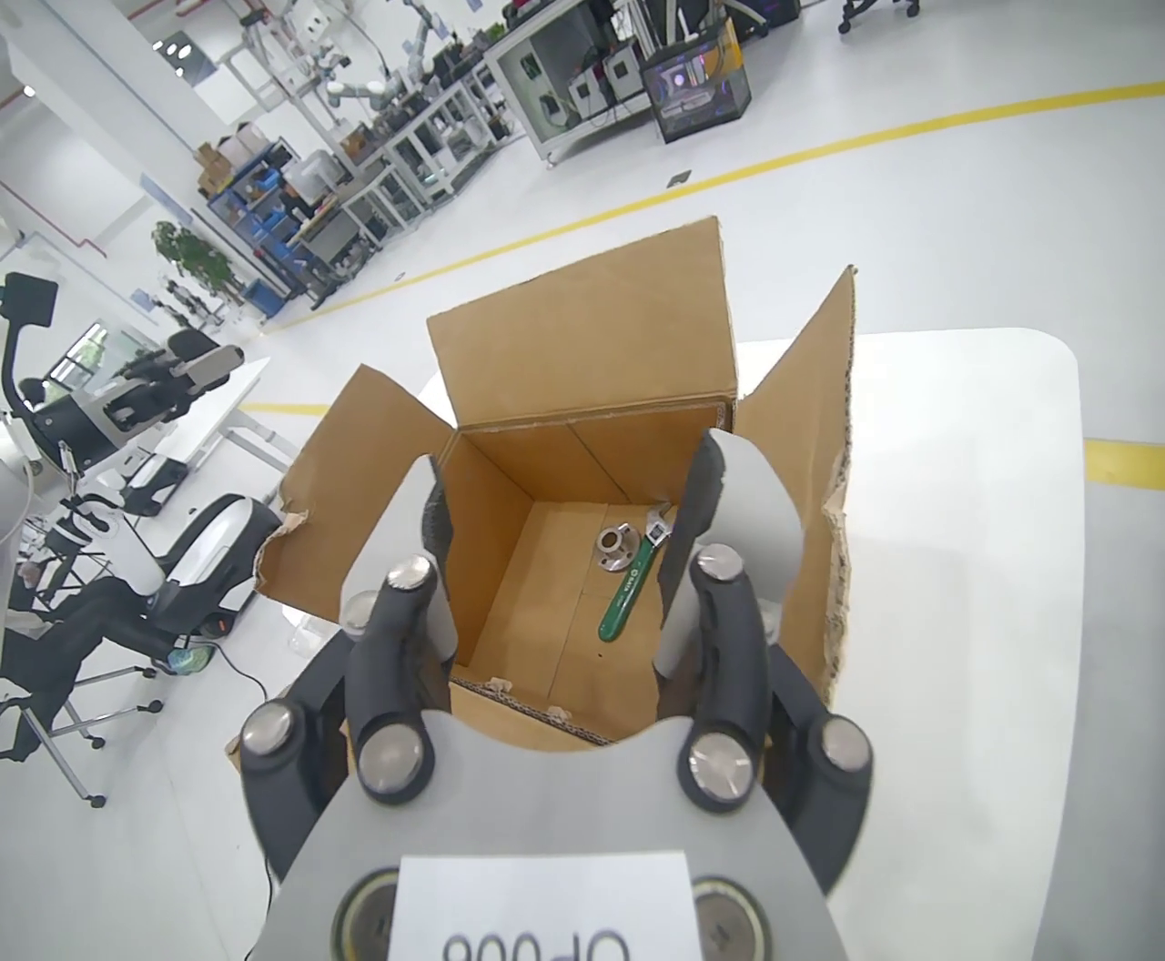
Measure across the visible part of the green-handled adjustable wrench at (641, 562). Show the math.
True span ~ 15.3 cm
Edge pixels: (608, 641), (667, 503)
Apparent span = sqrt((667 - 608)**2 + (641 - 503)**2) = 150 px
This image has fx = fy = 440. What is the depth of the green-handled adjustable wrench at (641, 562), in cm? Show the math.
Distance = focal length * true span / apparent span = 440 * 15.3 / 150 = 44.9 cm
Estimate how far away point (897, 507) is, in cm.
35.6
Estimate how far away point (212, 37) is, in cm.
429.7
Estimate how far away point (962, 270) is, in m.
1.121
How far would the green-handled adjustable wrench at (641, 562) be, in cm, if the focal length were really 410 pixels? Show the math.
Distance = focal length * true span / apparent span = 410 * 15.3 / 150 = 41.8 cm
